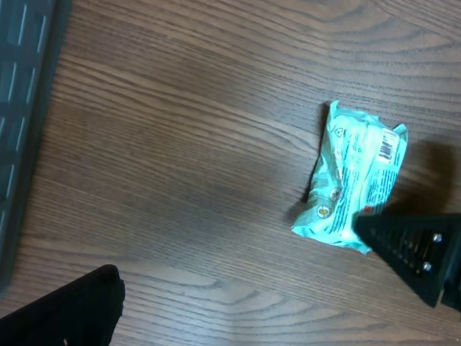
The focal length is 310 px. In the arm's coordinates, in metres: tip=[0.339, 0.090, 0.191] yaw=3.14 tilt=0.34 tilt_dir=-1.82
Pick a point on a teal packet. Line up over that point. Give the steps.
Teal packet: pixel (362, 147)
Spot straight below the gripper: (257, 183)
Offset right in the image ≈ 0.089 m
Offset up in the image ≈ 0.035 m
Image right, in the arm's axes = (cos(yaw), sin(yaw)) = (cos(3.14), sin(3.14)) = (-1.000, 0.002)
Image up, in the arm's axes = (-sin(yaw), cos(yaw)) = (-0.002, -1.000)
Move = offset right · image right + offset up · image up = 0.089 · (-1.000, 0.002) + 0.035 · (-0.002, -1.000) = (-0.089, -0.035) m
New position = tip + move = (0.339, 0.090) + (-0.089, -0.035) = (0.250, 0.055) m
Length of the move = √((-0.089)² + (-0.035)²) = 0.096 m
Lined up before moving (within 0.02 m)? 0.096 ≥ 0.02, so no
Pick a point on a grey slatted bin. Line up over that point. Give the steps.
Grey slatted bin: pixel (16, 27)
Spot straight below the gripper: (257, 183)
Offset right in the image ≈ -0.150 m
Offset up in the image ≈ 0.109 m
Image right, in the arm's axes = (cos(yaw), sin(yaw)) = (cos(3.14), sin(3.14)) = (-1.000, 0.002)
Image up, in the arm's axes = (-sin(yaw), cos(yaw)) = (-0.002, -1.000)
Move = offset right · image right + offset up · image up = -0.150 · (-1.000, 0.002) + 0.109 · (-0.002, -1.000) = (0.150, -0.109) m
New position = tip + move = (0.339, 0.090) + (0.150, -0.109) = (0.489, -0.019) m
Length of the move = √(0.150² + (-0.109)²) = 0.185 m
Lined up before moving (within 0.02 m)? 0.185 ≥ 0.02, so no
